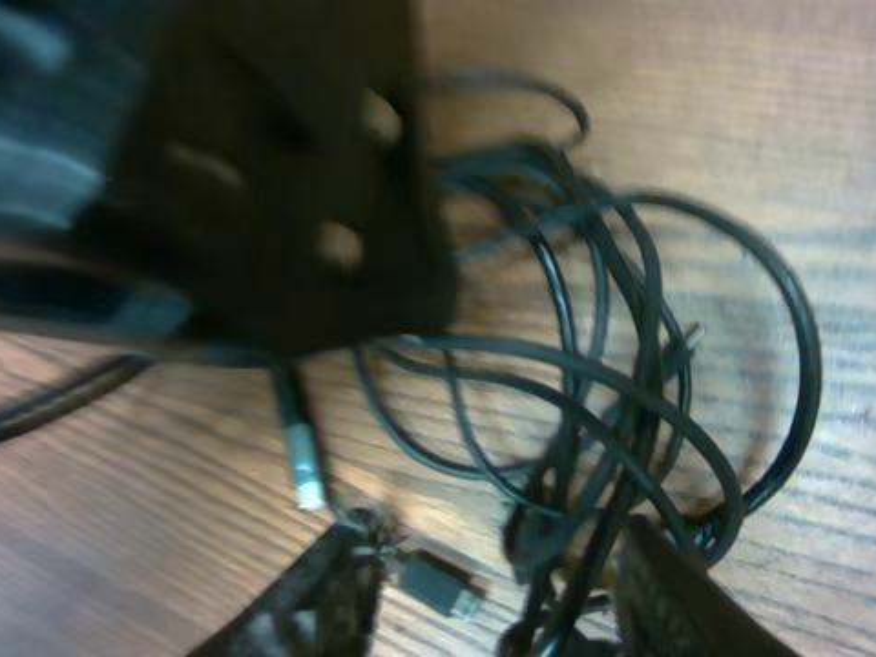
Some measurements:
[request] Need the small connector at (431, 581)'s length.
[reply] Roughly 3 centimetres
